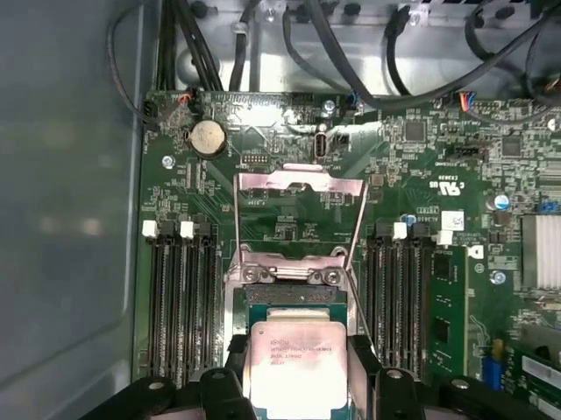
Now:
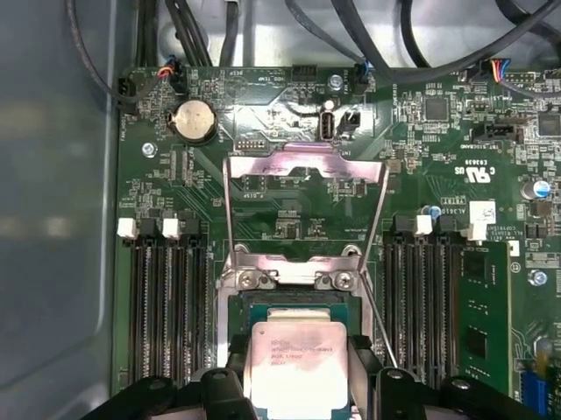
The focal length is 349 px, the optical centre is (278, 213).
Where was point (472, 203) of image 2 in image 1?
[443, 212]
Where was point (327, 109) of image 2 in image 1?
[320, 131]
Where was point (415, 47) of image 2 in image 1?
[398, 77]
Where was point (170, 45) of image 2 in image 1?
[186, 70]
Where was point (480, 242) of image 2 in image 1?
[446, 246]
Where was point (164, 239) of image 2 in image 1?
[181, 238]
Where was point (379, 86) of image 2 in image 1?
[366, 110]
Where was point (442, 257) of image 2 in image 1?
[416, 258]
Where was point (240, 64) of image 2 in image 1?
[247, 87]
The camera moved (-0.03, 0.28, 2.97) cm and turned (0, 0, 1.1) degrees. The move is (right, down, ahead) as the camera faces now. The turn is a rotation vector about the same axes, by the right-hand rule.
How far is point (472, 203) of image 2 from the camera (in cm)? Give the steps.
Match in image 1: (443, 212)
Lens distortion: small
With the camera's turn undone = (443, 212) rotated by (0, 0, -1.1) degrees = (443, 209)
Parallax in x = 443 − 472 = -29 px
Pixels from centre = 443 − 278 = 165 px
Depth = (focal length × move right − pixels from centre × move ahead) ÷ parallax = (349 × (-0.03) − 165 × 2.97) ÷ (-29) = (-10.47 − 490.05) ÷ (-29) = -500.52 ÷ (-29) = 17.3 cm
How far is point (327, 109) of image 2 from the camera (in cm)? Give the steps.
Match in image 1: (320, 131)
Lens distortion: small
With the camera's turn undone = (320, 131) rotated by (0, 0, -1.1) degrees = (318, 130)
Parallax in y = 130 − 109 = 21 px
Pixels from centre = 130 − 213 = -83 px
Depth = (focal length × move down − pixels from centre × move ahead) ÷ parallax = (349 × 0.28 − (-83) × 2.97) ÷ 21 = (97.72 − (-246.51)) ÷ 21 = 344.23 ÷ 21 = 16.4 cm
